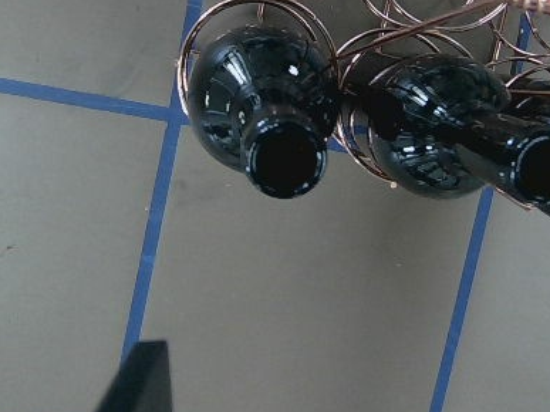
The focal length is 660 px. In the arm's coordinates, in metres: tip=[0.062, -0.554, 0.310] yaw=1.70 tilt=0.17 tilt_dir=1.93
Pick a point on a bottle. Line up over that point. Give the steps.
Bottle: at (262, 87)
Going straight down, the gripper lands at: (266, 164)
Error right in the image ≈ -0.015 m
Error up in the image ≈ 0.060 m
Image right, in the arm's axes = (cos(yaw), sin(yaw)) = (cos(1.70), sin(1.70)) = (-0.129, 0.992)
Image up, in the arm's axes = (-sin(yaw), cos(yaw)) = (-0.992, -0.129)
Move = error right × image right + error up × image up = -0.015 × (-0.129, 0.992) + 0.060 × (-0.992, -0.129) = (-0.058, -0.023) m
Target = tip + move = (0.062, -0.554) + (-0.058, -0.023) = (0.004, -0.577) m
Distance to move = √((-0.058)² + (-0.023)²) = 0.062 m
Lined up to begin with (within 0.02 m)? 0.062 ≥ 0.02, so no
